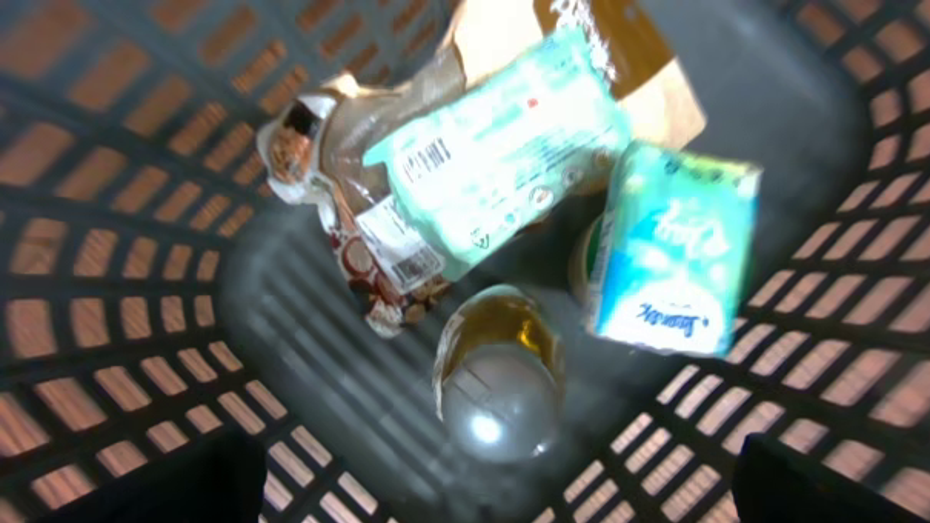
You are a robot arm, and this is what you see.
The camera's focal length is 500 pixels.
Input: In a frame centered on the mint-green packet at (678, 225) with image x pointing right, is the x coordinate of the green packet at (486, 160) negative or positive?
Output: negative
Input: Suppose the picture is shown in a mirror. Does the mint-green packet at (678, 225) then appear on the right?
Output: no
